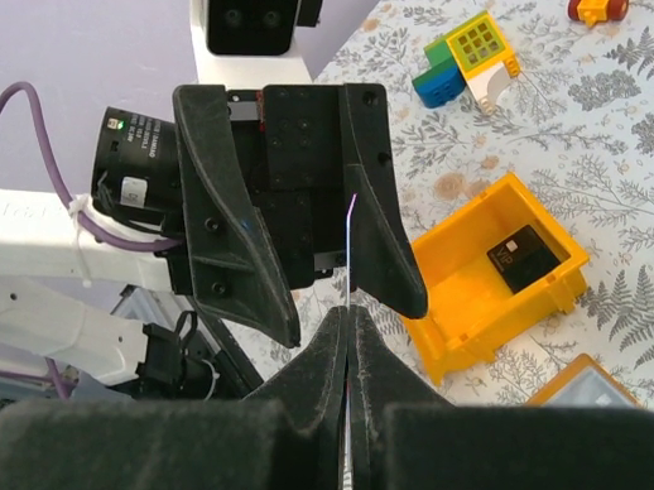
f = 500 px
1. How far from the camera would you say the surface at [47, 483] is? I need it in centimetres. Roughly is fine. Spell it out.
three centimetres
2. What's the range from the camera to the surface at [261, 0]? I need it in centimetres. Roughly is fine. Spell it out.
twenty-two centimetres
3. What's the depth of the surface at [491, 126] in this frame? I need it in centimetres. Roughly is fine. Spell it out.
sixty centimetres
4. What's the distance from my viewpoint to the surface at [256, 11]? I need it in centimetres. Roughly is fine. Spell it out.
twenty-three centimetres
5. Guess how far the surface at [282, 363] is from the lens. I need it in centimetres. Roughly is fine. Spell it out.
sixty-three centimetres
